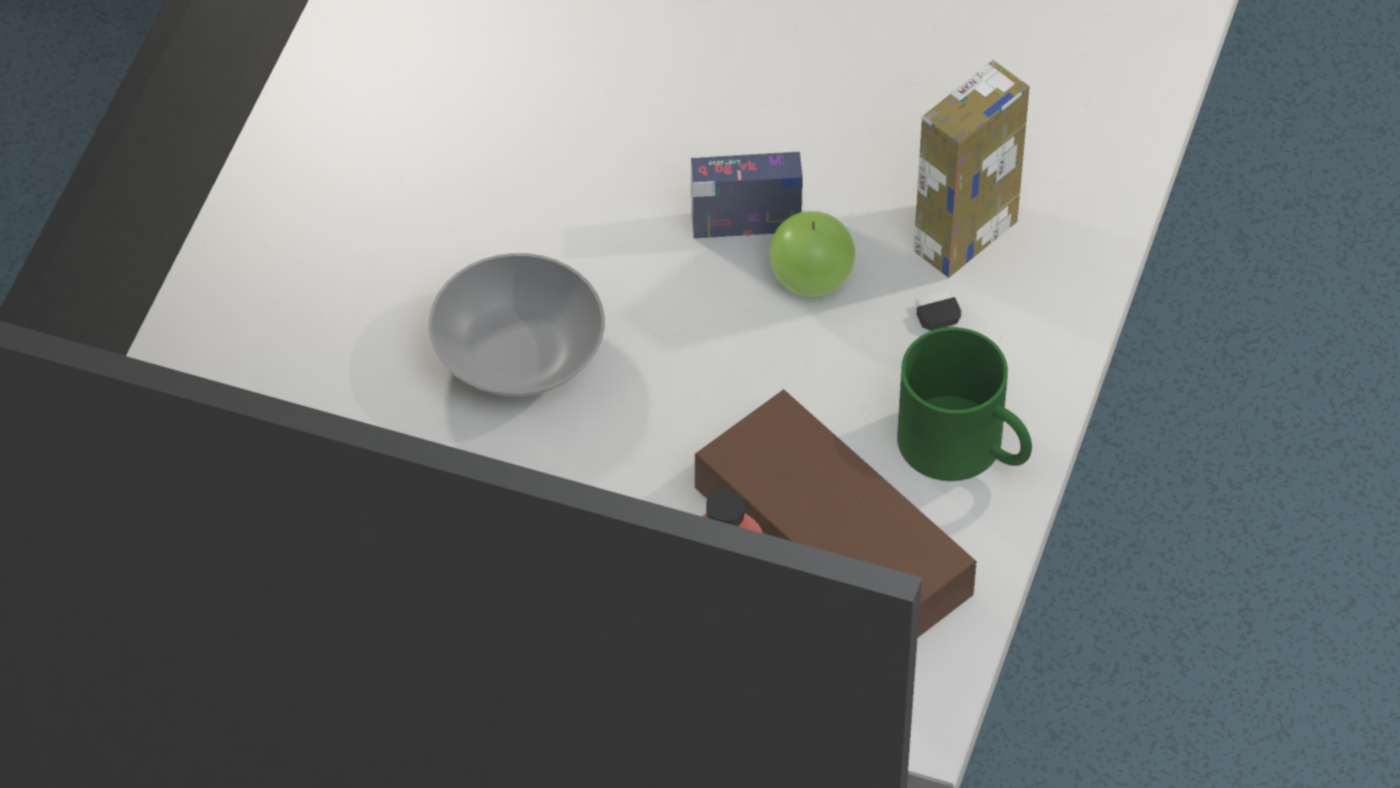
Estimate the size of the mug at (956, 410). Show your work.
Real size ≈ 12.3 cm
Edge pixels: (935, 330), (973, 476)
Size in pixels = sqrt((973 - 935)^2 + (476 - 330)^2) = 151 px
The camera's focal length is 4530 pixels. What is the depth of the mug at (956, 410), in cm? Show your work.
Distance from the camera = focal length * real size / size in pixels = 4530 * 12.3 / 151 = 369.0 cm
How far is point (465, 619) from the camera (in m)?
3.14
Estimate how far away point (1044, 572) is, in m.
4.66
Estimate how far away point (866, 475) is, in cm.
364.1
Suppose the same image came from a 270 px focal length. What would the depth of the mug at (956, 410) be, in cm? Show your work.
Distance from the camera = focal length * real size / size in pixels = 270 * 12.3 / 151 = 22.0 cm
